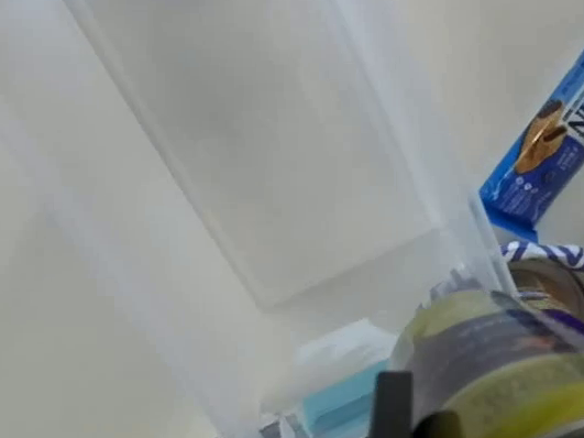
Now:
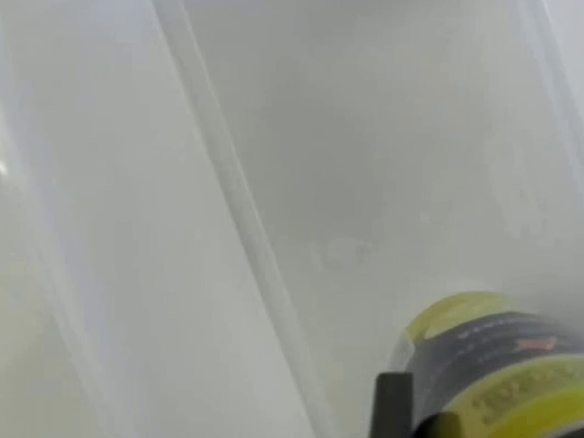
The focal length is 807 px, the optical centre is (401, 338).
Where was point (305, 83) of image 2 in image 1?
[172, 40]
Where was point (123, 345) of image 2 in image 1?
[90, 215]
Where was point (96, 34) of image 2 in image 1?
[26, 22]
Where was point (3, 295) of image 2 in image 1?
[6, 194]
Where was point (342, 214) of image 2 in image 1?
[212, 121]
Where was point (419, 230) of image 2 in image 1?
[262, 125]
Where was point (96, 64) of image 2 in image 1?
[31, 42]
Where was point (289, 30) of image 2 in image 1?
[156, 6]
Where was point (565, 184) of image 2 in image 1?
[351, 86]
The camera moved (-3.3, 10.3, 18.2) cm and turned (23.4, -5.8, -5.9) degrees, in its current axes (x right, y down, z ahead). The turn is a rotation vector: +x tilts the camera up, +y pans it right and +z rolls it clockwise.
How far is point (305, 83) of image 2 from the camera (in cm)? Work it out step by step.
Same point in image 1: (172, 40)
Lens distortion: small
Without the rotation = (172, 40) rotated by (-23.4, 5.8, 5.9) degrees = (283, 369)
Disparity in y = 369 - 83 = 286 px
Pixels from centre = 369 - 338 = 31 px
Depth = (focal length * move down - pixels from centre * move ahead) / disparity = (807 * 10.3 - 31 * 18.2) / 286 = (8312.1 - 564.2) / 286 = 7747.9 / 286 = 27.1 cm
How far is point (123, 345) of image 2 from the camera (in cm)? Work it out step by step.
Same point in image 1: (90, 215)
Lens distortion: small
Without the rotation = (90, 215) rotated by (-23.4, 5.8, 5.9) degrees = (175, 521)
Disparity in y = 521 - 345 = 176 px
Pixels from centre = 521 - 338 = 183 px
Depth = (focal length * move down - pixels from centre * move ahead) / disparity = (807 * 10.3 - 183 * 18.2) / 176 = (8312.1 - 3330.6) / 176 = 4981.5 / 176 = 28.3 cm
